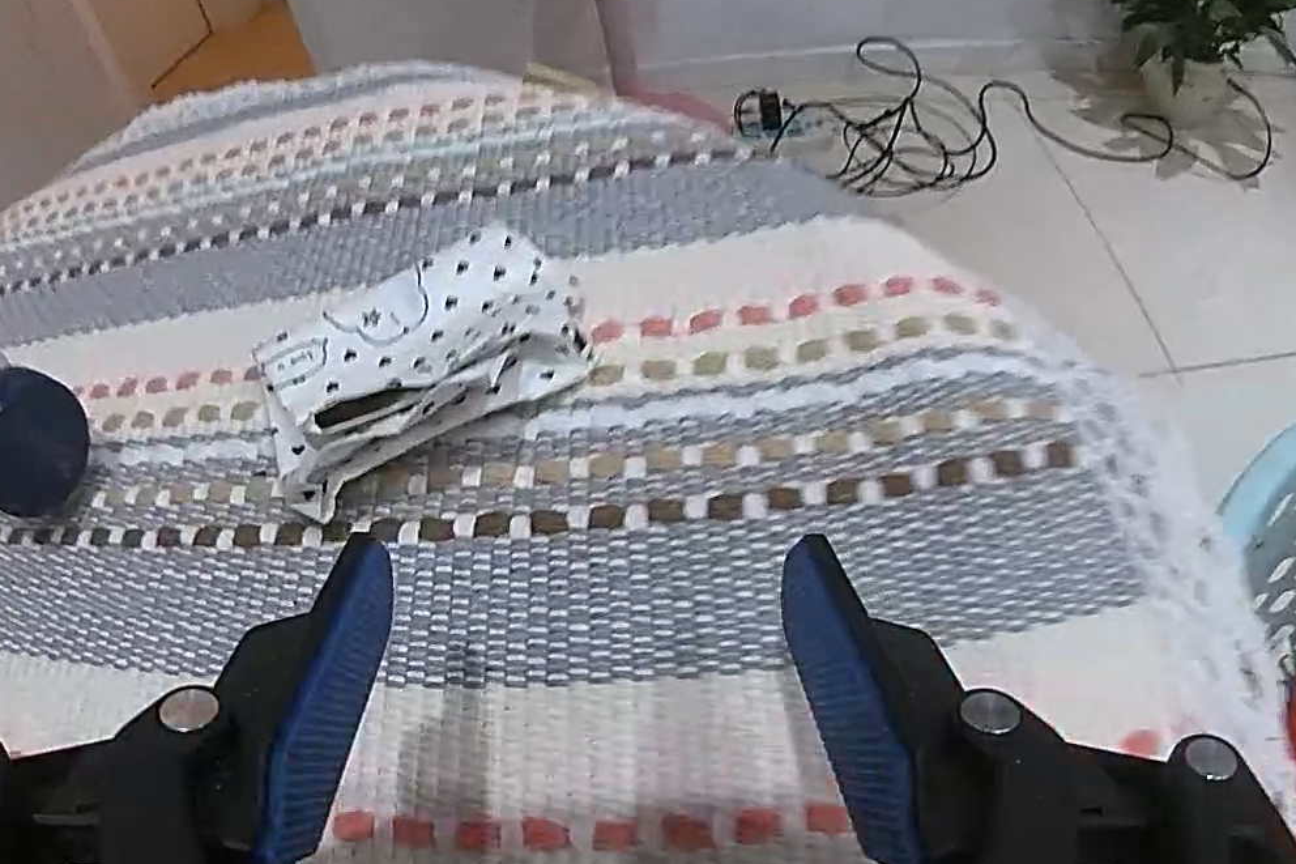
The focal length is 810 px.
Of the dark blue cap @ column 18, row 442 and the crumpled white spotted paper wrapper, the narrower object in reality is the dark blue cap.
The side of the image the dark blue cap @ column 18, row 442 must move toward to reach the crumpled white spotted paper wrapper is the right.
